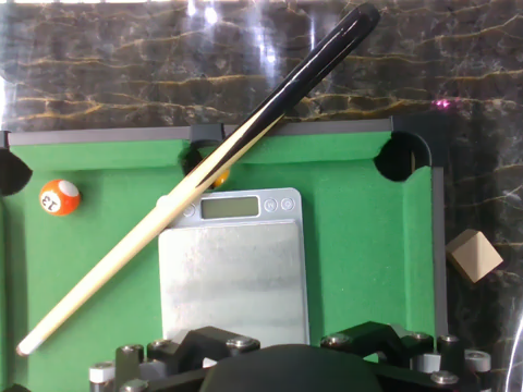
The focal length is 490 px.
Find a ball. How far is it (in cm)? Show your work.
Position in the image: (59, 196)
Opposite edges: (59, 180), (59, 215)
Span in pixels = 215 - 180 = 35 px
Physical span ≈ 2.4 cm
Depth = focal length * physical span / span in pixels = 490 * 2.4 / 35 = 33.6 cm
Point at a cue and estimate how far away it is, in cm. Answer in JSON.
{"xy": [354, 27], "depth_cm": 32.8}
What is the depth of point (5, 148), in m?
0.347
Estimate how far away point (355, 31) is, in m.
0.329
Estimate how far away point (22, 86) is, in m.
0.419
